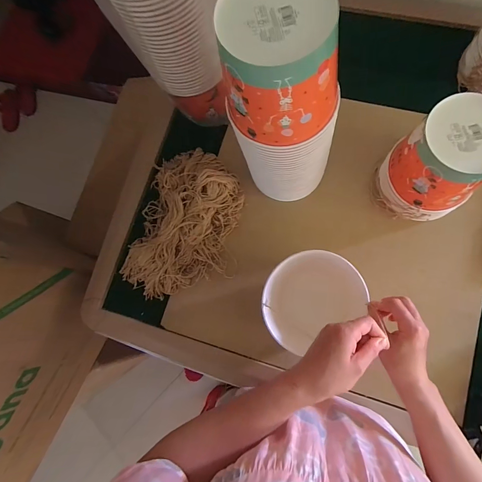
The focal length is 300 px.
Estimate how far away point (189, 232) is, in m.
0.571
